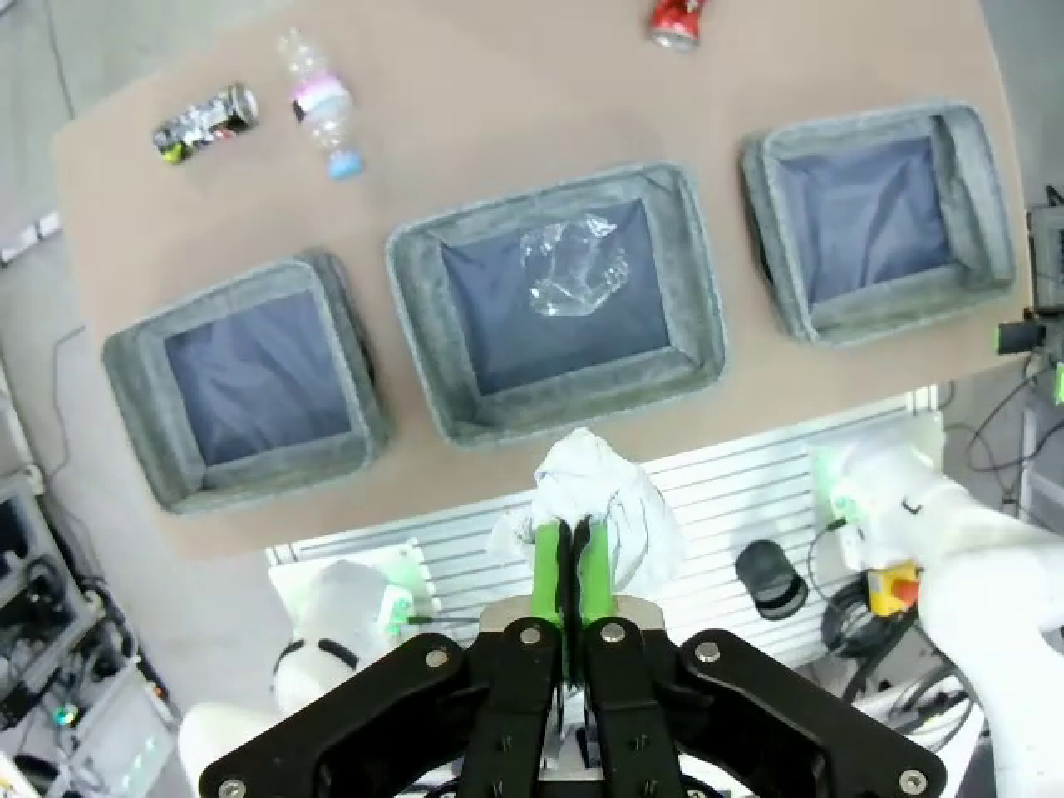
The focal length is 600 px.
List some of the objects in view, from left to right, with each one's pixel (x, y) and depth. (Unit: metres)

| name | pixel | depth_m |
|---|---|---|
| black beverage can | [231, 112] | 0.499 |
| gray fabric basket | [253, 388] | 0.624 |
| clear plastic bottle | [323, 105] | 0.503 |
| gray fabric basket | [494, 369] | 0.623 |
| clear plastic wrapper | [572, 268] | 0.593 |
| gray fabric basket | [873, 225] | 0.576 |

